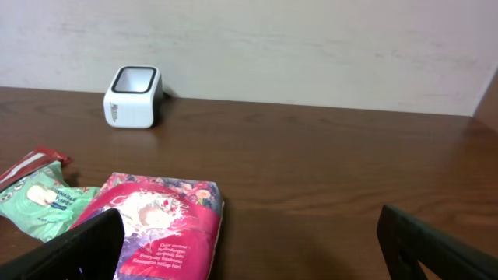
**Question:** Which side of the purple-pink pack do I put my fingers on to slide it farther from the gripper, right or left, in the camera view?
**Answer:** right

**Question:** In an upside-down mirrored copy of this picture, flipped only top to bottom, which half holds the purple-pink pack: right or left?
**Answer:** left

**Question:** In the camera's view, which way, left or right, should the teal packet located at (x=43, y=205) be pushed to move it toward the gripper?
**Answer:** right

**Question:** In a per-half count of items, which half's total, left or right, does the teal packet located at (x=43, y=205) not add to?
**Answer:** right

